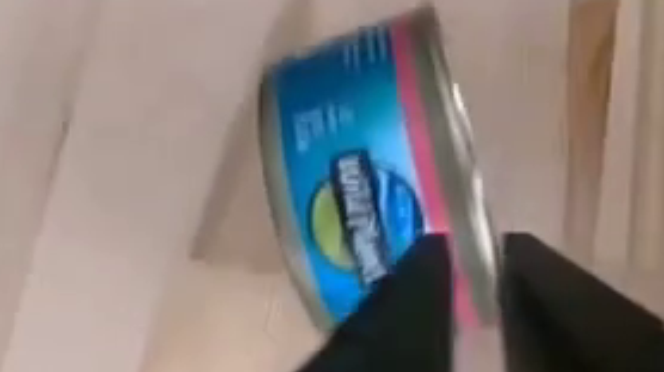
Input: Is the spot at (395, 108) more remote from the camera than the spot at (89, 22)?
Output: no
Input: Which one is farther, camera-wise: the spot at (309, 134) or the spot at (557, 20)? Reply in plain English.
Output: It would be the spot at (557, 20).
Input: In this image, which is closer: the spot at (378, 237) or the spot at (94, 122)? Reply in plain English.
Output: The nearer one is the spot at (378, 237).
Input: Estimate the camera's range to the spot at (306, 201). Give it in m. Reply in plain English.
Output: Somewhere near 0.167 meters.
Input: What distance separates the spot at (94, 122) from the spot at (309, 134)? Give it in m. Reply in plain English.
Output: Looks like 0.124 meters.
